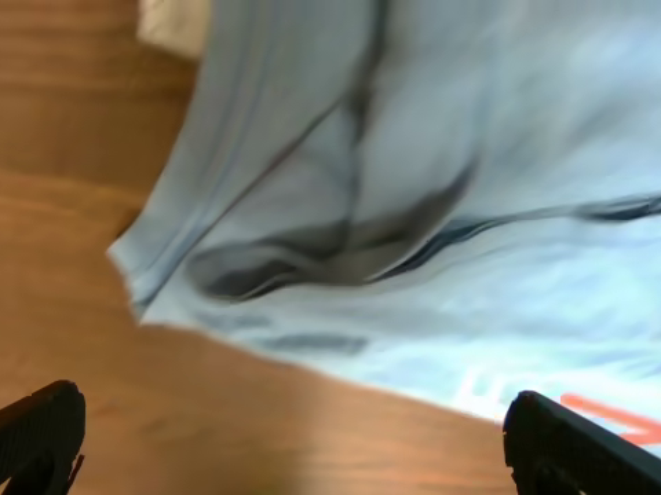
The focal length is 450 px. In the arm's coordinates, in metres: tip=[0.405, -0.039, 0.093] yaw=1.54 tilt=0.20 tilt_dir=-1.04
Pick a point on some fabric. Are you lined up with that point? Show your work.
Fabric: at (438, 219)
Spot straight below the gripper: (337, 205)
Gap right in the picture: about 0.038 m
Gap up in the picture: about 0.001 m
Picture right, in the arm's axes = (cos(yaw), sin(yaw)) = (cos(1.54), sin(1.54)) = (0.031, 1.000)
Picture up, in the arm's axes = (-sin(yaw), cos(yaw)) = (-1.000, 0.031)
Move = gap right * picture right + gap up * picture up = 0.038 * (0.031, 1.000) + 0.001 * (-1.000, 0.031) = (0.000, 0.038) m
Goal = tip + move = (0.405, -0.039) + (0.000, 0.038) = (0.405, -0.001) m
Length of the move = sqrt(0.000^2 + 0.038^2) = 0.038 m
Lined up (within 0.02 m)? 0.038 >= 0.02, so no
